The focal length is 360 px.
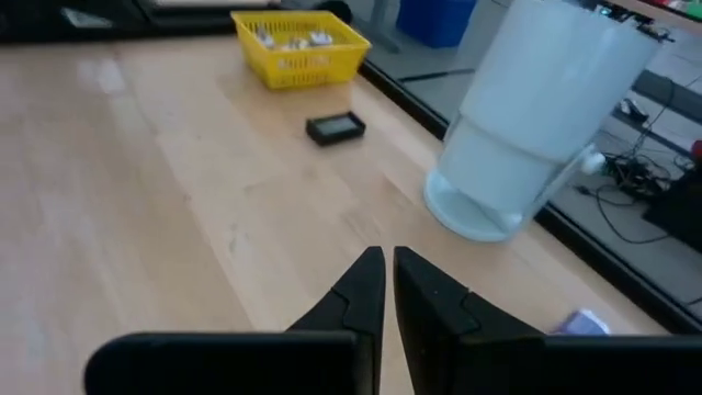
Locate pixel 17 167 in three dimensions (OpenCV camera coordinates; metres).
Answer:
(-0.280, -0.027, 0.295)

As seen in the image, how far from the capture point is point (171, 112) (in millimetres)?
388

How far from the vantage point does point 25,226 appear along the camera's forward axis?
0.850 feet

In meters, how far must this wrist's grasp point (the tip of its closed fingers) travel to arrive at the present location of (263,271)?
0.187

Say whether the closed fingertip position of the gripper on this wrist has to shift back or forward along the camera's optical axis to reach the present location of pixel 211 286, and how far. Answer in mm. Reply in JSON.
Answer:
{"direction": "forward", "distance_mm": 148}

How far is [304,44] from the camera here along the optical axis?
0.512m

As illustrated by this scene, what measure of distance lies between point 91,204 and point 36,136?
10.7cm

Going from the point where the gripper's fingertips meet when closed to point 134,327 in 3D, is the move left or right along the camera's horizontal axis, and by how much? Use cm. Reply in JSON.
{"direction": "left", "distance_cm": 15.0}

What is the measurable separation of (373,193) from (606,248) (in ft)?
0.775

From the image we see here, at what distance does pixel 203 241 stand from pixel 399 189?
19.9cm

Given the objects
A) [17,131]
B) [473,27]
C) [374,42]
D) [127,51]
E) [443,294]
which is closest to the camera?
[443,294]

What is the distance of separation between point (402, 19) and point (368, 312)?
3.427 meters

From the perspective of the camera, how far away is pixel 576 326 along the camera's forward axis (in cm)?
26.3

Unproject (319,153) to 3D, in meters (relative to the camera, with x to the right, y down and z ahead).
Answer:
(-0.035, -0.051, 0.391)

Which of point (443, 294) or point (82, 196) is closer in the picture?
point (443, 294)

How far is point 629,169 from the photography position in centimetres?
211.4

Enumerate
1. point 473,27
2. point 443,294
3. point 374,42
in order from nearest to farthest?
point 443,294 < point 374,42 < point 473,27

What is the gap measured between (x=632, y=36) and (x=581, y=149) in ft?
0.260

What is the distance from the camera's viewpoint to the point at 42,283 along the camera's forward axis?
0.234 meters

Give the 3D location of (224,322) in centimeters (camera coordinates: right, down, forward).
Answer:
(-8.7, 8.3, 24.1)

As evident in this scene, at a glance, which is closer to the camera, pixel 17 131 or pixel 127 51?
pixel 17 131

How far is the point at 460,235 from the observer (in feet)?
1.126

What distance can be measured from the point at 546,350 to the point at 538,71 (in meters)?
0.256

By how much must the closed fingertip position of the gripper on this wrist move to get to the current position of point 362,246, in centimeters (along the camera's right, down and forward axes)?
(-0.1, 2.2, 20.4)

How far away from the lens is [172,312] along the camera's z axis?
0.239 m

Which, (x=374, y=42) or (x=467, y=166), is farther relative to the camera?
(x=374, y=42)

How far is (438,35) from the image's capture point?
293.9 cm
